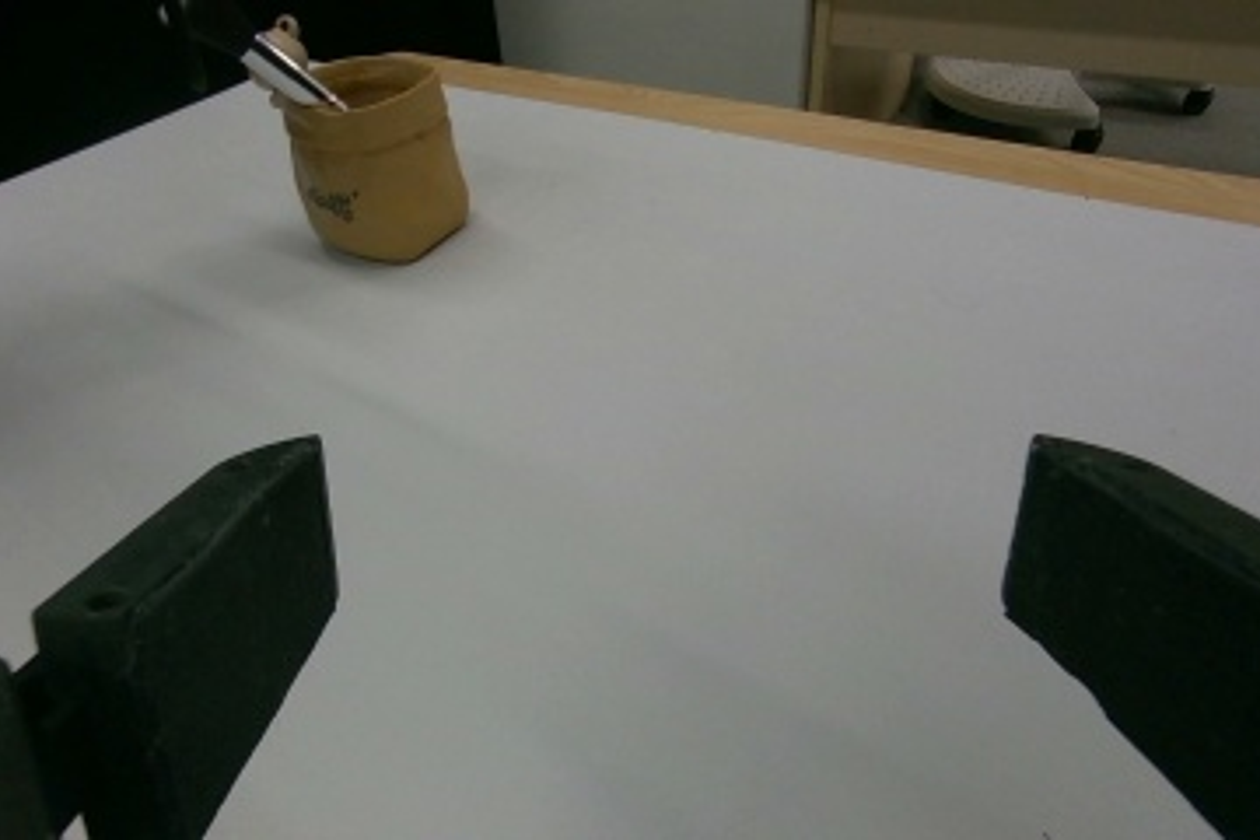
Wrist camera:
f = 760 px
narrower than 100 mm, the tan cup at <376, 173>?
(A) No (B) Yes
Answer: B
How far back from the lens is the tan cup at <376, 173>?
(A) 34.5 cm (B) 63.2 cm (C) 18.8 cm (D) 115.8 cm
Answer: A
